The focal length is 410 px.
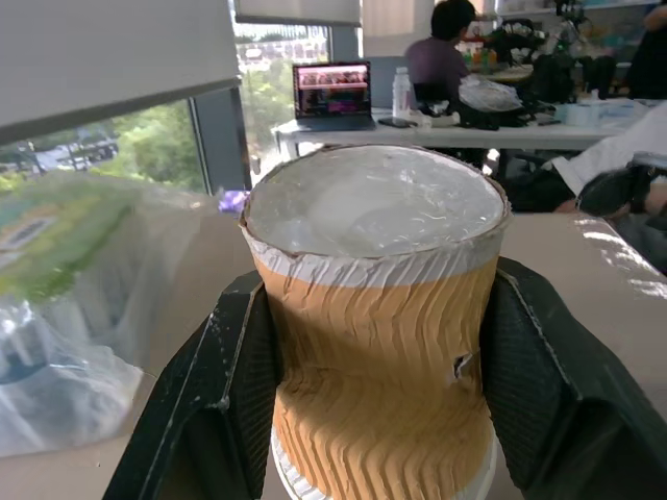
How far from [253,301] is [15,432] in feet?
1.079

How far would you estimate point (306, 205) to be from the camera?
8.6 cm

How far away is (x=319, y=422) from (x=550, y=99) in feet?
4.415

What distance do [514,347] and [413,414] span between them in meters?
0.023

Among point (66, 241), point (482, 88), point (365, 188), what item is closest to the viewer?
point (365, 188)

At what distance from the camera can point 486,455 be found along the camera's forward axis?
0.305 ft

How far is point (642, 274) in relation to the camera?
0.432 m

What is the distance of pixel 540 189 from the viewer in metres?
0.943

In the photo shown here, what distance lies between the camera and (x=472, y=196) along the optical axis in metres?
0.082

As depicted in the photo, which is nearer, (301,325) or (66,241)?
(301,325)

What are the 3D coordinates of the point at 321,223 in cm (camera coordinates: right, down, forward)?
(-0.2, -0.6, 7.9)

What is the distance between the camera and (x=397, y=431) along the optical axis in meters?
0.079

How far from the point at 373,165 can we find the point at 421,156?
0.040 ft

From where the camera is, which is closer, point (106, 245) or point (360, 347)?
point (360, 347)

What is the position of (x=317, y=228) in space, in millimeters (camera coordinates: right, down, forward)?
(-3, -4, 77)

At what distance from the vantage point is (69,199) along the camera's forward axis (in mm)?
383

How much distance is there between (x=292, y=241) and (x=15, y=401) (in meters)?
0.331

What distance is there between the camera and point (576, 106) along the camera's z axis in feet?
3.622

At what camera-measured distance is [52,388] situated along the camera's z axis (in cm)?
29.0

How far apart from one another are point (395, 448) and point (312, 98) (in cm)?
130.2

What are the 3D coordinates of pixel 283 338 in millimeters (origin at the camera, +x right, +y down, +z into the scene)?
(-10, 17, 81)

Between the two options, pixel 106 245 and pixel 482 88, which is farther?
pixel 482 88

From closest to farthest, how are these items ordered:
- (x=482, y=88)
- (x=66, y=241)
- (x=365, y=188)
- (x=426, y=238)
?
(x=426, y=238), (x=365, y=188), (x=66, y=241), (x=482, y=88)
